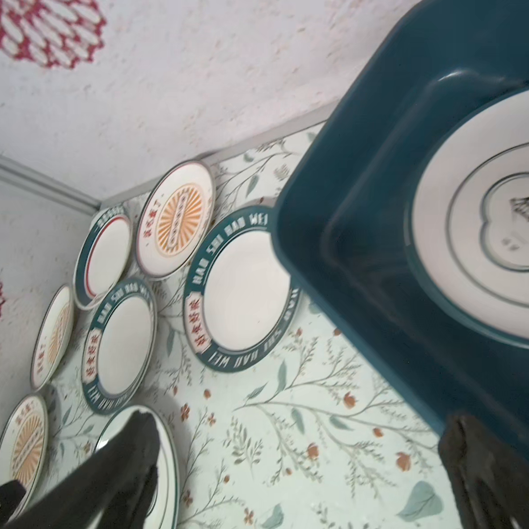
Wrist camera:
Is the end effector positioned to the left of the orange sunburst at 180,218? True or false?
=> false
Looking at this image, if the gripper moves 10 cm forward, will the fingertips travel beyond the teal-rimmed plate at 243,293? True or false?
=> false
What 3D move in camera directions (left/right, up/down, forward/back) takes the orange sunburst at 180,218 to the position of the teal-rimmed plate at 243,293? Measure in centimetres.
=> 11.9 to the right, 9.6 down, 10.7 back
